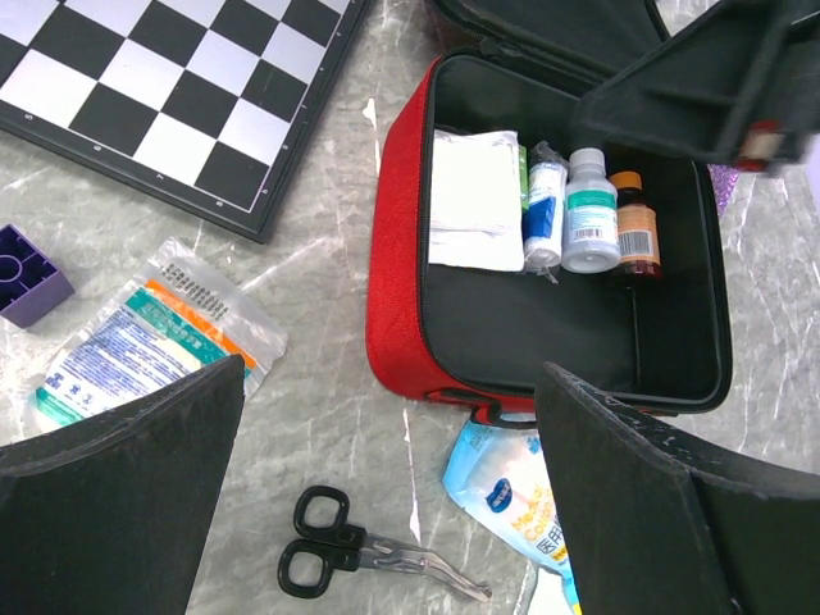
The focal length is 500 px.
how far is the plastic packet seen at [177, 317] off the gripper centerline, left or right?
13.2 cm left
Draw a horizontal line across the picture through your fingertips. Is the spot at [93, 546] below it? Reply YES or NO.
YES
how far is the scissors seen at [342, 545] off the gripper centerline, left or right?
3.4 cm left
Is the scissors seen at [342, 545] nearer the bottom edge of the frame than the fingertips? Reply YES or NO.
YES
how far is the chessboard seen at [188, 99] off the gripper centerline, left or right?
13.3 cm left
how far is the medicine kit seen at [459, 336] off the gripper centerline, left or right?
4.1 cm right
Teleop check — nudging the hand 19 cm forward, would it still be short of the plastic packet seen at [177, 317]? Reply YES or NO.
NO
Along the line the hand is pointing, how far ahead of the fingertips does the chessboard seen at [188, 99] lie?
21.4 cm
